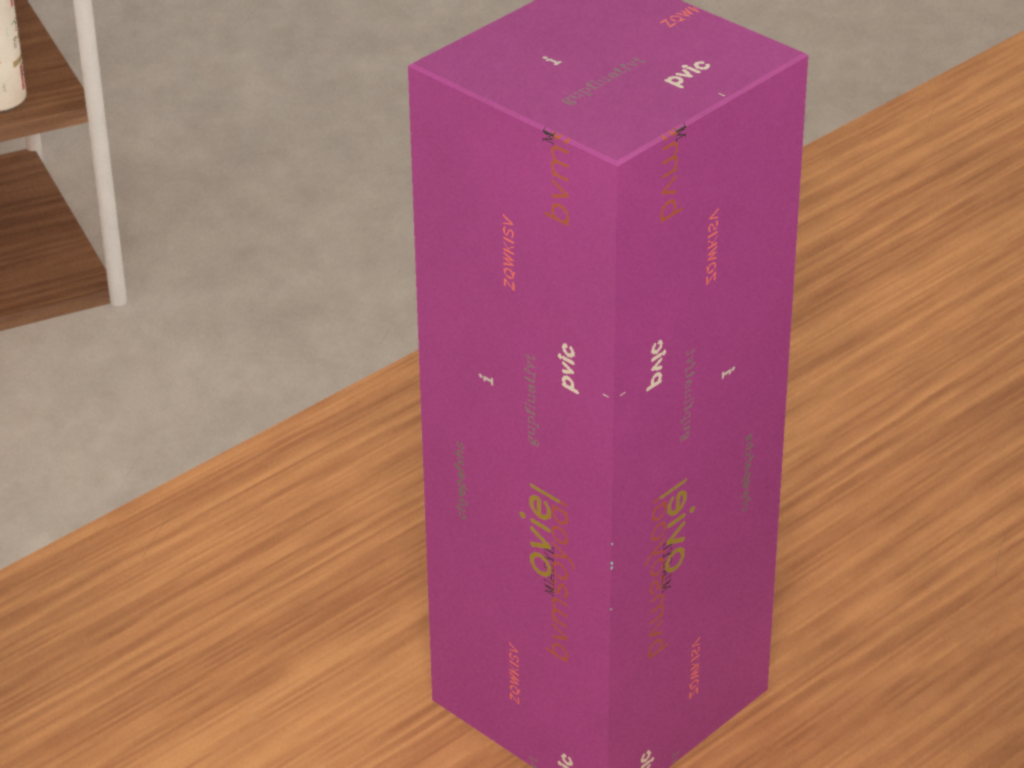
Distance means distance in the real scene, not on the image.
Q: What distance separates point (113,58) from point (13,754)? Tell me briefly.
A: Straight-line distance, point (113,58) to point (13,754): 219.9 cm.
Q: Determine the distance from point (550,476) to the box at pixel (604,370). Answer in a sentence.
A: The direct distance between point (550,476) and the box at pixel (604,370) works out to 4.5 cm.
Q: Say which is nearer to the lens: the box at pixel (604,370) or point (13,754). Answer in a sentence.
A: Of the box at pixel (604,370) and point (13,754), the shallower in depth is the box at pixel (604,370).
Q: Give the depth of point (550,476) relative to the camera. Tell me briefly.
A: Looking through the camera, point (550,476) is about 65.6 cm away.
